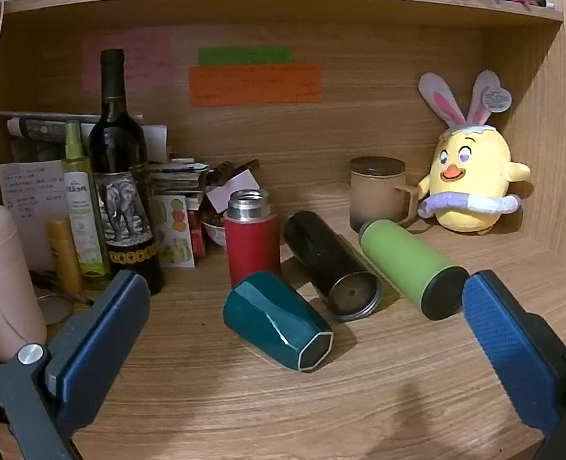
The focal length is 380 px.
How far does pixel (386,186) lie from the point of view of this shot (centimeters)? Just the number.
55.8
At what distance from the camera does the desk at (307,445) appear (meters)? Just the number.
0.256
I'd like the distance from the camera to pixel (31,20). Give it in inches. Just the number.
12.9
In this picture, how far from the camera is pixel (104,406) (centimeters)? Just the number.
28.2
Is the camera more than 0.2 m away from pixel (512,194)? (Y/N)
Y
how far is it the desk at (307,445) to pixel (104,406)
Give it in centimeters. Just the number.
17.5
